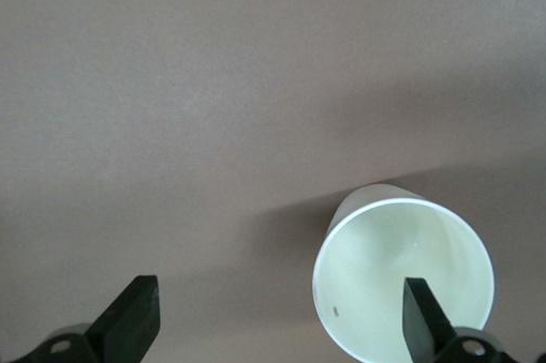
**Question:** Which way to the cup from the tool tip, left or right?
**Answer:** The cup is positioned to the gripper's right.

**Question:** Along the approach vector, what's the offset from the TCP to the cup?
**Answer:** Along where the gripper points, the separation between its tips and the cup is 9.2cm.

